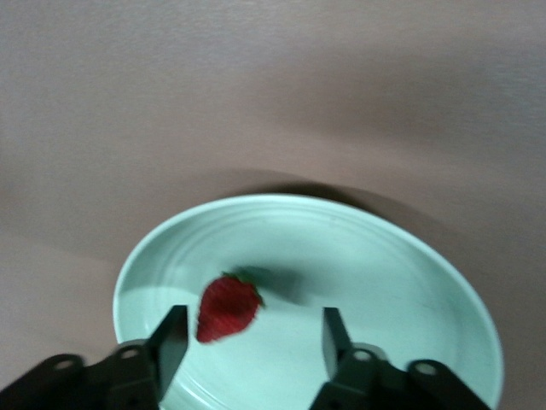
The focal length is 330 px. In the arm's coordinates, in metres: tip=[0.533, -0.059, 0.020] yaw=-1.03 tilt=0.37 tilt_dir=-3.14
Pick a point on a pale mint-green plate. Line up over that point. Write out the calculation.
Pale mint-green plate: at (317, 252)
Going straight down, the gripper lands at: (265, 303)
Error right in the picture ≈ 0.029 m
Error up in the picture ≈ 0.036 m
Picture right, in the arm's axes = (cos(yaw), sin(yaw)) = (cos(-1.03), sin(-1.03)) = (0.515, -0.857)
Picture up, in the arm's axes = (-sin(yaw), cos(yaw)) = (0.857, 0.515)
Move = error right × picture right + error up × picture up = 0.029 × (0.515, -0.857) + 0.036 × (0.857, 0.515) = (0.046, -0.006) m
New position = tip + move = (0.533, -0.059) + (0.046, -0.006) = (0.579, -0.065) m
Length of the move = √(0.046² + (-0.006)²) = 0.046 m
Lined up before moving (within 0.02 m)? 0.046 ≥ 0.02, so no
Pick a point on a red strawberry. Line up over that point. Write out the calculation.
Red strawberry: at (232, 301)
Going straight down, the gripper lands at: (265, 303)
Error right in the picture ≈ -0.009 m
Error up in the picture ≈ 0.023 m
Picture right, in the arm's axes = (cos(yaw), sin(yaw)) = (cos(-1.03), sin(-1.03)) = (0.515, -0.857)
Picture up, in the arm's axes = (-sin(yaw), cos(yaw)) = (0.857, 0.515)
Move = error right × picture right + error up × picture up = -0.009 × (0.515, -0.857) + 0.023 × (0.857, 0.515) = (0.015, 0.020) m
New position = tip + move = (0.533, -0.059) + (0.015, 0.020) = (0.548, -0.039) m
Length of the move = √(0.015² + 0.020²) = 0.025 m
Lined up before moving (within 0.02 m)? 0.025 ≥ 0.02, so no
